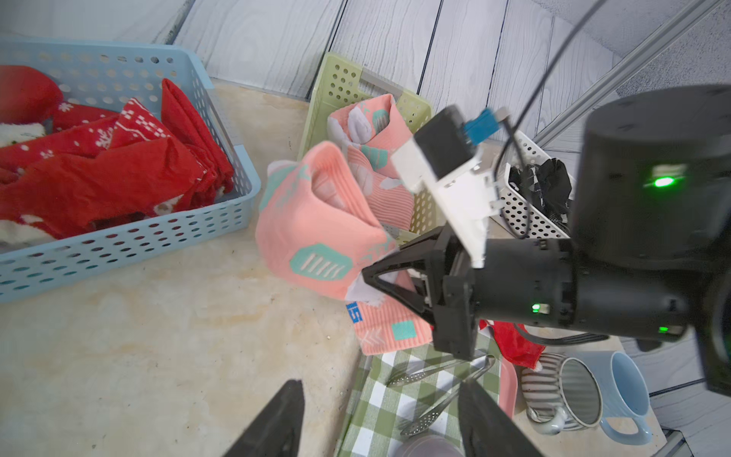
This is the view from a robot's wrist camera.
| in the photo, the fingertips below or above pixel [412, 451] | above |
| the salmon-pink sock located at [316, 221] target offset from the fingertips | 4.0cm to the left; 1.8cm up; 10.4cm forward |
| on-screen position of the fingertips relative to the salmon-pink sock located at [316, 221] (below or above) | below |
